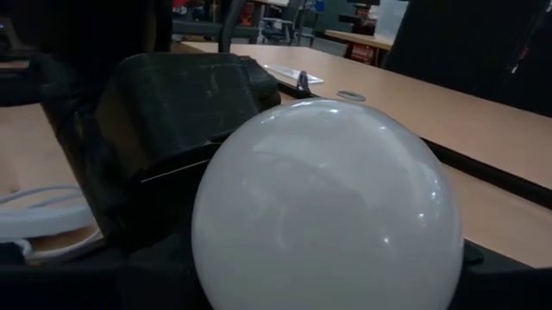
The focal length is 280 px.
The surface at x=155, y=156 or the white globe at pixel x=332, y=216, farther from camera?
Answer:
The surface at x=155, y=156
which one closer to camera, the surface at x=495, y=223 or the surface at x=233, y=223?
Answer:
The surface at x=233, y=223
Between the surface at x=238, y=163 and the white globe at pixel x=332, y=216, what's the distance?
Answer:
25 mm
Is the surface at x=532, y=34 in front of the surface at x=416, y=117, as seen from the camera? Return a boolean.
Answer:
False
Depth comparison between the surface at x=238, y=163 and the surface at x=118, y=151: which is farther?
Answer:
The surface at x=118, y=151
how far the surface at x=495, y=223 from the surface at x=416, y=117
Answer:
374 mm
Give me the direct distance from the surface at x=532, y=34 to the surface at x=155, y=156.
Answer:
1460 mm
